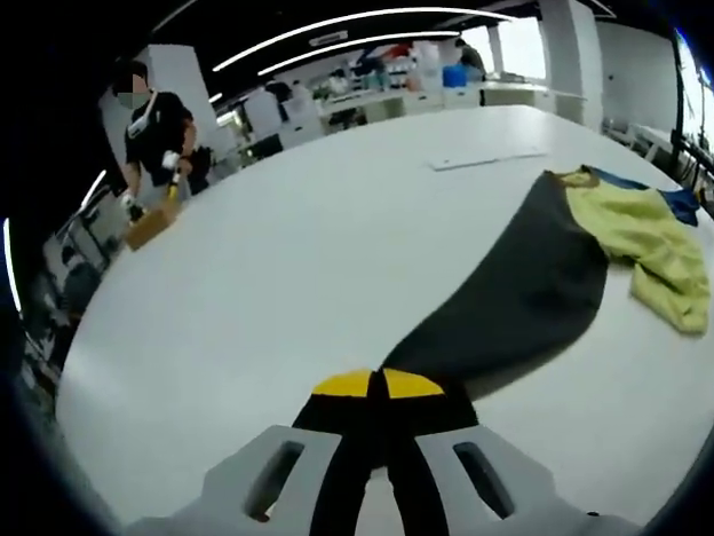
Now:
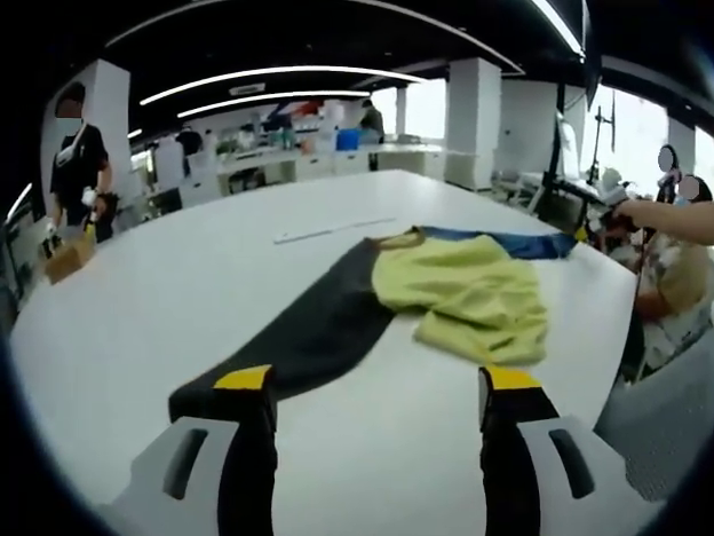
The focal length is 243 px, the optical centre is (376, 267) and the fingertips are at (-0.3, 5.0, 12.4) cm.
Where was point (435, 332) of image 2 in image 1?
[647, 289]
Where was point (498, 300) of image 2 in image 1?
[678, 263]
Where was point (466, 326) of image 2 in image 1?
[664, 287]
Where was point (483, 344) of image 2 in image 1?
[679, 309]
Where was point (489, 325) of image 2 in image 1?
[679, 289]
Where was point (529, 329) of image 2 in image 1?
[700, 299]
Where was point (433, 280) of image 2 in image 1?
[632, 229]
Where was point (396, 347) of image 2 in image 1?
[616, 302]
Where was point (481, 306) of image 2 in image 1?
[669, 267]
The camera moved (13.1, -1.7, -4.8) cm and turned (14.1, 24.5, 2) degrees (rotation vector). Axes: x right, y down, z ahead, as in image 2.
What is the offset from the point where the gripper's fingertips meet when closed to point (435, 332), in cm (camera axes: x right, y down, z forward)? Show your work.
Match in image 1: (647, 289)
Lens distortion: too large to triangulate
Depth ≈ 26.3 cm
Right of the camera ≈ 6.6 cm
Down from the camera ≈ 7.3 cm
From the fingertips = (right, down, depth) − fingertips = (6.6, 7.3, 26.3) − (-0.3, 5.0, 12.4) = (6.9, 2.3, 13.9) cm
Between the fingers? no
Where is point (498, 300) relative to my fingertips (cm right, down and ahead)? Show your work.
Match in image 1: (678, 263)
Lens distortion: too large to triangulate
Depth ≈ 29.0 cm
Right of the camera ≈ 16.0 cm
Down from the camera ≈ 4.4 cm
From the fingertips = (right, down, depth) − fingertips = (16.0, 4.4, 29.0) − (-0.3, 5.0, 12.4) = (16.3, -0.6, 16.6) cm
Between the fingers? no
